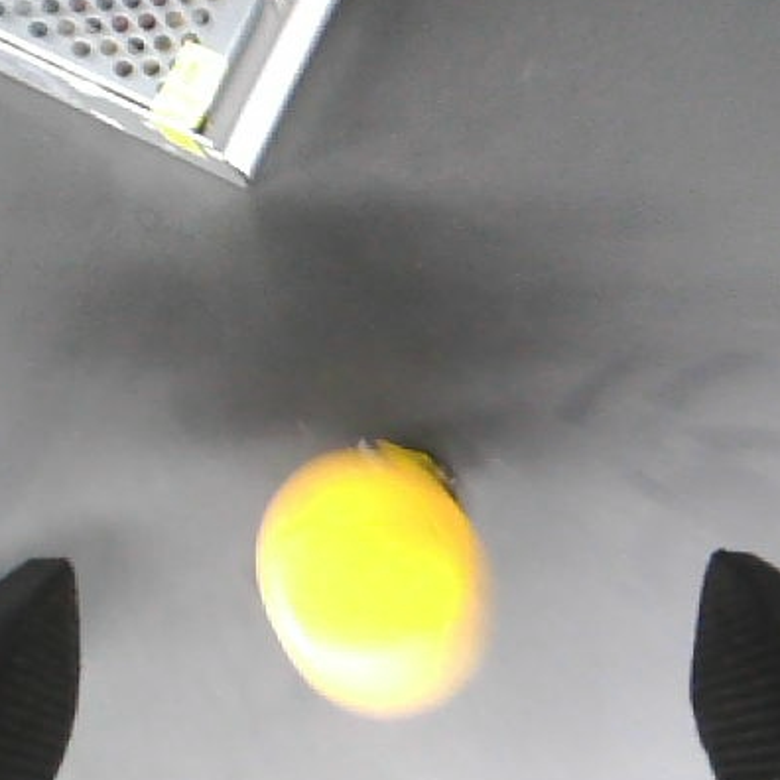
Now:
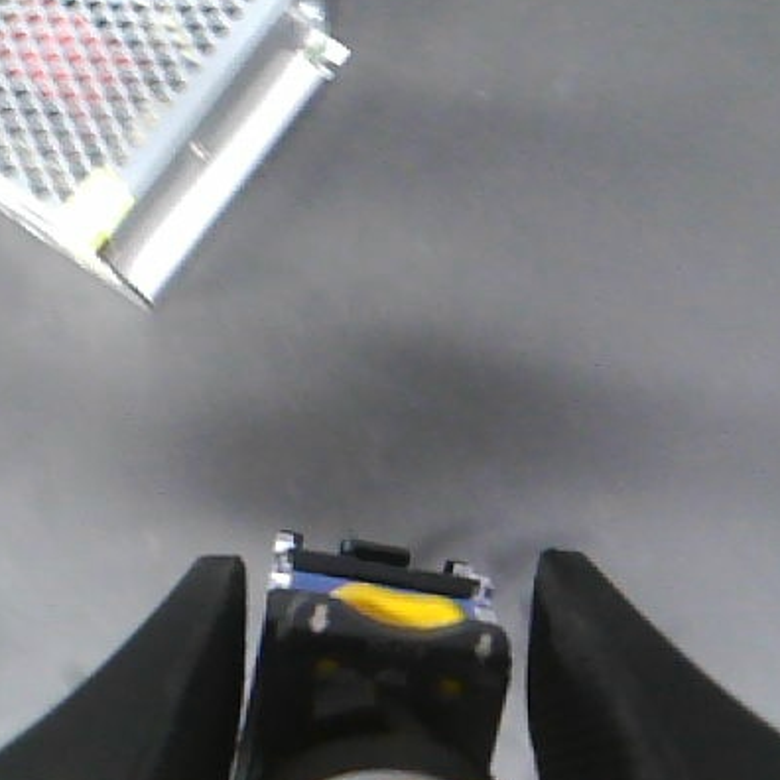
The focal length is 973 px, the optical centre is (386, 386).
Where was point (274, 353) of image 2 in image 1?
[395, 215]
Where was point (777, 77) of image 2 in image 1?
out of view
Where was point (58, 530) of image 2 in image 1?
[207, 436]
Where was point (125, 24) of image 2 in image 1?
out of view
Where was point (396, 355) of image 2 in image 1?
[527, 197]
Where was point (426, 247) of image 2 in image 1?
[539, 69]
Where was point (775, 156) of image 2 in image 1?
out of view
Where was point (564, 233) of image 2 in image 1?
[690, 29]
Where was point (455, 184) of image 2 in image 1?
out of view
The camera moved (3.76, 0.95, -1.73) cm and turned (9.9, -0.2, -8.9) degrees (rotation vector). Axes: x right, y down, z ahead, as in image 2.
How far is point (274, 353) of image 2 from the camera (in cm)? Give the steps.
Match in image 1: (395, 215)
Lens distortion: small
With the camera's turn undone = (395, 215) rotated by (-9.9, 0.2, 8.9) degrees = (411, 388)
Shift in x = 411 - 274 = 137 px
Pixels from centre = 411 - 386 = 25 px
Depth = (focal length × move right - pixels from centre × move ahead) / shift = (973 × 3.76 - 25 × (-1.73)) / 137 = (3658.48 - (-43.25)) / 137 = 3701.73 / 137 = 27.0 cm
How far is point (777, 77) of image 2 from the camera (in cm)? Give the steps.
Match in image 1: out of view, so can't triangulate
Depth by eye ≈ 28.7 cm
